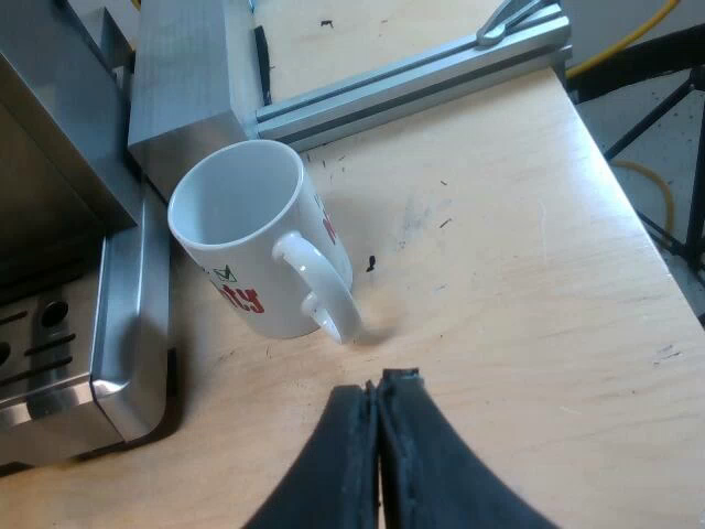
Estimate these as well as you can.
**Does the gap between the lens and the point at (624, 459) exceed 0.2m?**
Yes.

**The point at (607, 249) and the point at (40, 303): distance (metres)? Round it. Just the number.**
0.34

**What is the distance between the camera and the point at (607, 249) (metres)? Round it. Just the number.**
0.39

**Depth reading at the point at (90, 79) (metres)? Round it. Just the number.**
0.46

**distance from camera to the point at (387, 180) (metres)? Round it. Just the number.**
0.48

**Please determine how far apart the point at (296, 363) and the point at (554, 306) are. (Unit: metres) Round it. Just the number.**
0.15

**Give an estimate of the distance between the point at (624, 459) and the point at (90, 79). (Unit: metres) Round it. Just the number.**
0.40

